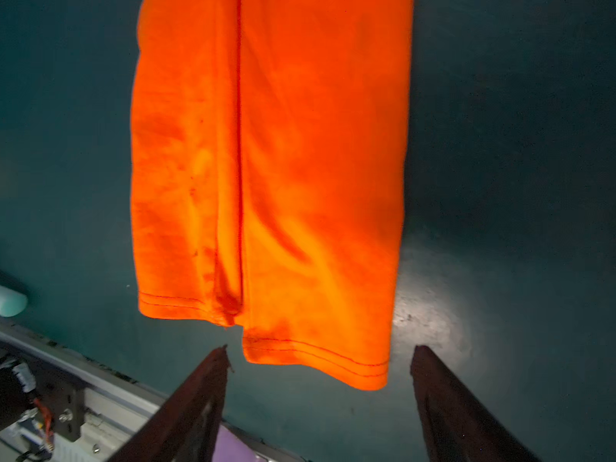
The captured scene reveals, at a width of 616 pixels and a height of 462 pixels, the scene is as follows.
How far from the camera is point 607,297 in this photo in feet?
0.47

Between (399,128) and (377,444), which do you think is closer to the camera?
(399,128)

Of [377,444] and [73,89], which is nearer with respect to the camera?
[377,444]

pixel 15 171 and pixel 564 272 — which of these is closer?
pixel 564 272

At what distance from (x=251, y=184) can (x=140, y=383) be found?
9.68 inches

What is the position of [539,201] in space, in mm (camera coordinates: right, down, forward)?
(138, -17, 149)

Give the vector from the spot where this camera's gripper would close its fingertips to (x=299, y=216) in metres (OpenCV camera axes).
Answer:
(-0.007, -0.055, 0.087)

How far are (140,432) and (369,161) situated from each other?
0.16 meters

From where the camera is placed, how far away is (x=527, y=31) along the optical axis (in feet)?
0.46

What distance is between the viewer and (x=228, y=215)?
200 millimetres

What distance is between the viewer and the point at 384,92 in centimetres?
15.8

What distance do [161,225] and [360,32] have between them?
203mm

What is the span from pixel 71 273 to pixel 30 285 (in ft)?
0.27

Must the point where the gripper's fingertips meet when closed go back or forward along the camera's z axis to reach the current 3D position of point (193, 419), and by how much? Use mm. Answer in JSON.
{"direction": "back", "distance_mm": 21}

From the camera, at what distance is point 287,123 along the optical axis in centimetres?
17.8

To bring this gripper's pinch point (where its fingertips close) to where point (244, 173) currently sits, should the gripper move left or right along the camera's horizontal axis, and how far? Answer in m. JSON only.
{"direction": "left", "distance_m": 0.049}

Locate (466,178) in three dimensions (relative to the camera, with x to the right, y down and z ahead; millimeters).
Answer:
(101, -32, 161)

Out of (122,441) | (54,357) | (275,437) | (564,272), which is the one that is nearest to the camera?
(564,272)

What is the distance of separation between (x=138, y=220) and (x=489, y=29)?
0.929 feet

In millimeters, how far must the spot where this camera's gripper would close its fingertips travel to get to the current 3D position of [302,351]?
108

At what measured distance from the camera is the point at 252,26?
171 mm

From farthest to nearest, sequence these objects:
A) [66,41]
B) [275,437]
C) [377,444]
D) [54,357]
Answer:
1. [54,357]
2. [66,41]
3. [275,437]
4. [377,444]

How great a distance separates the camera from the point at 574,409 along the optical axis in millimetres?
157

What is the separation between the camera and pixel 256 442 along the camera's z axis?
0.802 ft

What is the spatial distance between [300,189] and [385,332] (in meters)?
0.11

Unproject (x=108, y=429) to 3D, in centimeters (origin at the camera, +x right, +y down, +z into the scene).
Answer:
(-22.4, 20.8, 31.2)

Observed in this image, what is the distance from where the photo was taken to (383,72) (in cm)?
15.6
